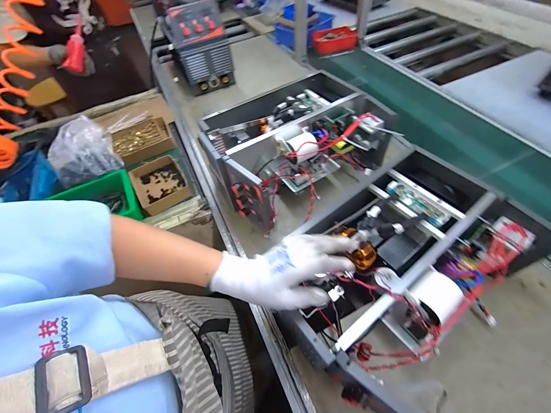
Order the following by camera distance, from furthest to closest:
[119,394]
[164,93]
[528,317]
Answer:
[164,93]
[528,317]
[119,394]

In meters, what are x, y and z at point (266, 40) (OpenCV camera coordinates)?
(-0.050, -0.947, 1.402)

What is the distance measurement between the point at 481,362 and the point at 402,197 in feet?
1.11

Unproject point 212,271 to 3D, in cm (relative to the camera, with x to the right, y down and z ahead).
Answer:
(-8.2, 8.5, 31.8)

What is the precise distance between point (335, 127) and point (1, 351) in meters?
0.68

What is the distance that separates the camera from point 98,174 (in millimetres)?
720

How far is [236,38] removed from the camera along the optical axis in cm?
152.0

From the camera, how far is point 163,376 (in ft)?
0.68

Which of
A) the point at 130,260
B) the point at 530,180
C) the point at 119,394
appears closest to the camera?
the point at 119,394

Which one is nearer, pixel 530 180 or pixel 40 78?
pixel 530 180

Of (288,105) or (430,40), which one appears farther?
(430,40)

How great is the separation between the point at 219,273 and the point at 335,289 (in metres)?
0.30

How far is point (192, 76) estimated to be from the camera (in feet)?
3.37

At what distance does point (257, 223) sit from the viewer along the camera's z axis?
0.64 meters

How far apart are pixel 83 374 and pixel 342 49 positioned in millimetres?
1500

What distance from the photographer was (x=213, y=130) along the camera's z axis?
686mm

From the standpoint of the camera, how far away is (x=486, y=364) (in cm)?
45.7

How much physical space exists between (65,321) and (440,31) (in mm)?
2014

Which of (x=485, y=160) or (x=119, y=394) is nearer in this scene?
(x=119, y=394)

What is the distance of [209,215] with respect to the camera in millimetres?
736

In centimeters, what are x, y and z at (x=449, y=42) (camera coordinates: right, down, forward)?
(94.7, -89.2, 133.6)

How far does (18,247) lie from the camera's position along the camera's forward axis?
0.602 feet

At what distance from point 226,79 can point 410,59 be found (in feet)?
3.07
